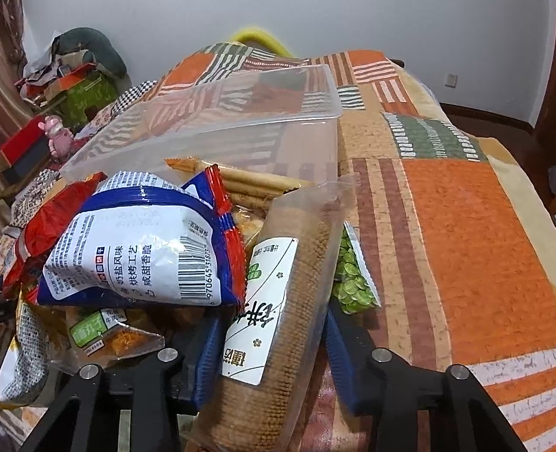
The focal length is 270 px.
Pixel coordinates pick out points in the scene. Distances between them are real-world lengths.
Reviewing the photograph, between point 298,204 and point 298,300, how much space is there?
44 millimetres

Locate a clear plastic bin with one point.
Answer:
[236, 121]

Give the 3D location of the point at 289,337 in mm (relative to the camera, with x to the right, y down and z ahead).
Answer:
(4, 39, 89)

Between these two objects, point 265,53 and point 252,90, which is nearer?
point 252,90

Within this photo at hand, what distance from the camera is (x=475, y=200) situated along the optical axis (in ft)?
0.577

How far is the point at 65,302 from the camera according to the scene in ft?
0.308

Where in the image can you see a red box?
(22,146)

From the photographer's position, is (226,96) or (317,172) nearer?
(317,172)

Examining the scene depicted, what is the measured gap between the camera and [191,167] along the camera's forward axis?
16.6 cm

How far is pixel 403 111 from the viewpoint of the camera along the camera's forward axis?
1.369 ft

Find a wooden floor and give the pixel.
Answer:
[513, 140]

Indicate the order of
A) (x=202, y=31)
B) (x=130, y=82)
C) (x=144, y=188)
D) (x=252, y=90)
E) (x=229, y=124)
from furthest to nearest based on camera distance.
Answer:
1. (x=130, y=82)
2. (x=202, y=31)
3. (x=252, y=90)
4. (x=229, y=124)
5. (x=144, y=188)

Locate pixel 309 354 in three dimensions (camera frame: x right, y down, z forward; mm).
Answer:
(12, 48, 92)

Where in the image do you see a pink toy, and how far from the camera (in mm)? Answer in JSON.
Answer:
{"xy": [54, 130], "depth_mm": 783}

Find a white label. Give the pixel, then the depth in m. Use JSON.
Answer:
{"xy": [280, 307], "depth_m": 0.094}

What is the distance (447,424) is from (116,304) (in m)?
0.131

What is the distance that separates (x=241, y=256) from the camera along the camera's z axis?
110mm

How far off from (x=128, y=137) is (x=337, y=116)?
263 mm

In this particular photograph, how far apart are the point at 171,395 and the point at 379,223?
0.165 m

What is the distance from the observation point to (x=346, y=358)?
0.254 feet

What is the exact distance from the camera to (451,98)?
4.618 ft

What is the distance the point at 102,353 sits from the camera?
103 millimetres
